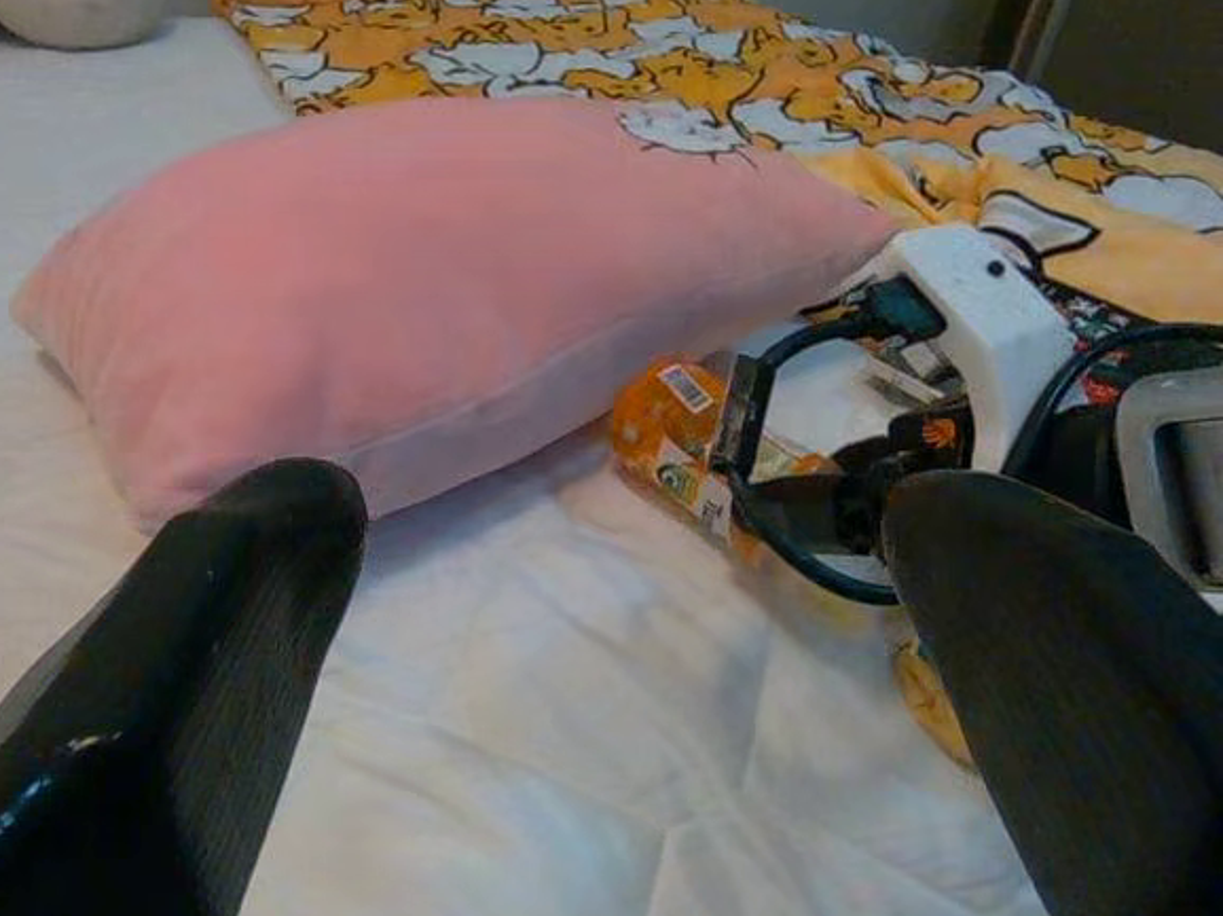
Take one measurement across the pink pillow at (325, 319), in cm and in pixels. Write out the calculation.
Real size ≈ 30.0 cm
Edges: (94, 419), (710, 155)
Size in the image = √((710 − 94)² + (419 − 155)²) = 670 px
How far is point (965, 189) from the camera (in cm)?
63.3
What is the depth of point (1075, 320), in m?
0.496
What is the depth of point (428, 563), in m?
0.364
